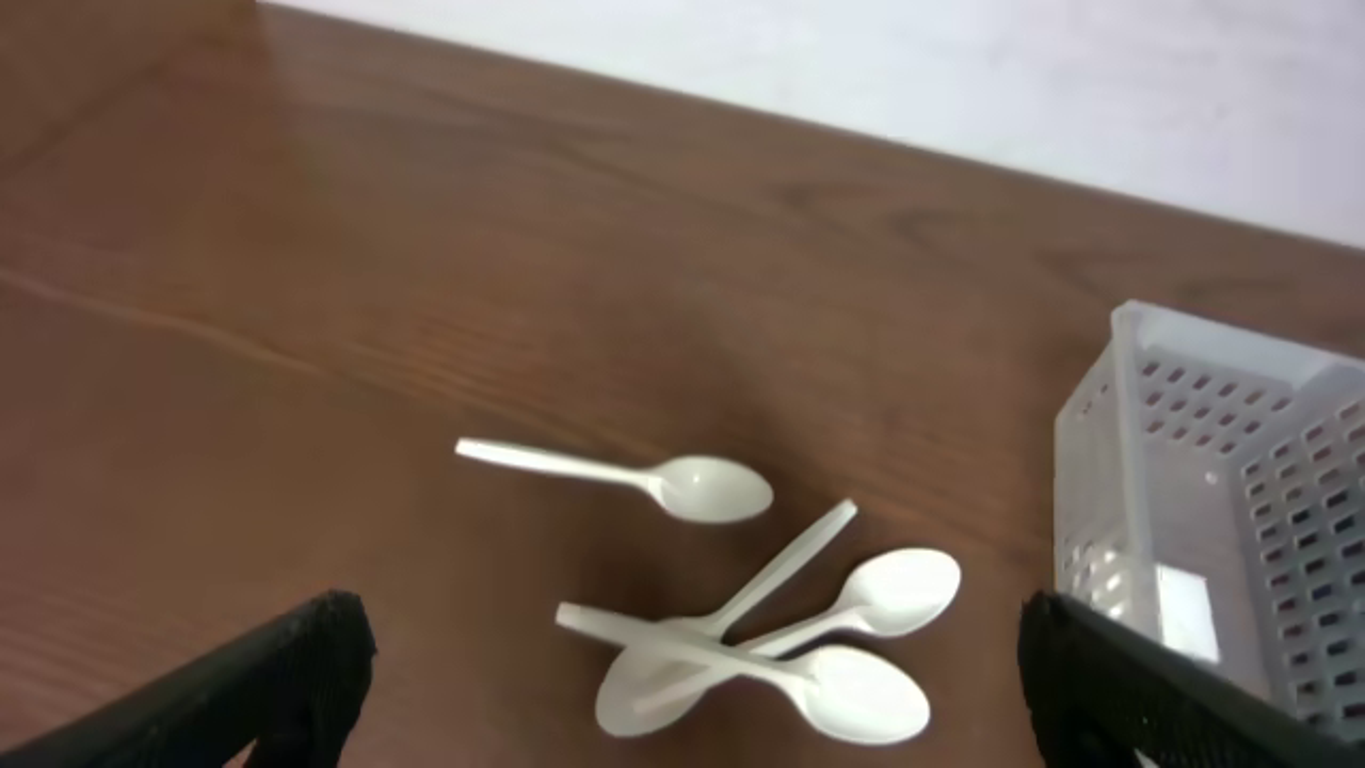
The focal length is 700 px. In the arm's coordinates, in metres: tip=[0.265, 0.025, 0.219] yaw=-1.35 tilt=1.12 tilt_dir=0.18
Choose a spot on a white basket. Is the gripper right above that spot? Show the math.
White basket: at (1227, 491)
Where the gripper would land: below the image
Error right in the image ≈ 0.335 m
Error up in the image ≈ 0.165 m
Image right, in the arm's axes = (cos(yaw), sin(yaw)) = (cos(-1.35), sin(-1.35)) = (0.219, -0.976)
Image up, in the arm's axes = (-sin(yaw), cos(yaw)) = (0.976, 0.219)
Move = error right × image right + error up × image up = 0.335 × (0.219, -0.976) + 0.165 × (0.976, 0.219) = (0.234, -0.291) m
Goal = tip + move = (0.265, 0.025) + (0.234, -0.291) = (0.499, -0.266) m
Distance to move = √(0.234² + (-0.291)²) = 0.373 m
Lined up (within 0.02 m)? 0.373 ≥ 0.02, so no
